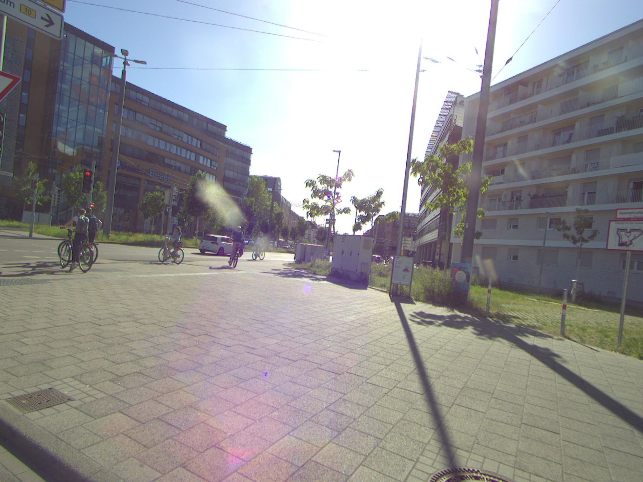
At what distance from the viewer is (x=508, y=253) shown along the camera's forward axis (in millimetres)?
42548

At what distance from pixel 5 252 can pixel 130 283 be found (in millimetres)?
8154

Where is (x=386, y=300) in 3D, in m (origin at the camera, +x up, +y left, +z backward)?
(-1.65, -1.86, -11.35)

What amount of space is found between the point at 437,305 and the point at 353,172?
13.9 metres

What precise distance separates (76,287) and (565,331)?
33.8 feet

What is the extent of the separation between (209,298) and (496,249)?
41782 mm

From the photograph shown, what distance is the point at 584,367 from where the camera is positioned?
5.89 m

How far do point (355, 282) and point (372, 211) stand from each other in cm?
1726

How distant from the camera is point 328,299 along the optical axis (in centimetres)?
1026

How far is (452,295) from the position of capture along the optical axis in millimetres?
11596

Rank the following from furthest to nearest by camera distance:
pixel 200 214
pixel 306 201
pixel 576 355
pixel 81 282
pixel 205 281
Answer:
pixel 200 214
pixel 306 201
pixel 205 281
pixel 81 282
pixel 576 355

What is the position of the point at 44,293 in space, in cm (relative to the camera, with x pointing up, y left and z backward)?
(-94, 516, -719)

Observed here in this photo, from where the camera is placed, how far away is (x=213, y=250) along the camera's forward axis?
28.3 meters

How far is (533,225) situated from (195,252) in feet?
105

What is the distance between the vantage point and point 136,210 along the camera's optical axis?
75.3 meters

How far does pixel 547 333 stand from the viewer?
339 inches

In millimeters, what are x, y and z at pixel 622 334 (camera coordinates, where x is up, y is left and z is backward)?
(-2140, -7128, -9590)

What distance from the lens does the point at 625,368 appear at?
6105 mm

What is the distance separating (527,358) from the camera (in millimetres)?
6097

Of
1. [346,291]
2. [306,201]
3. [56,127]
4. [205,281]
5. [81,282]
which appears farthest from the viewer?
[56,127]

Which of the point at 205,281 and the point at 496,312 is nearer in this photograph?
the point at 496,312

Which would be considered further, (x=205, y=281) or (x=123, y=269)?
(x=123, y=269)

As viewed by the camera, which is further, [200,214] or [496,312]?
[200,214]
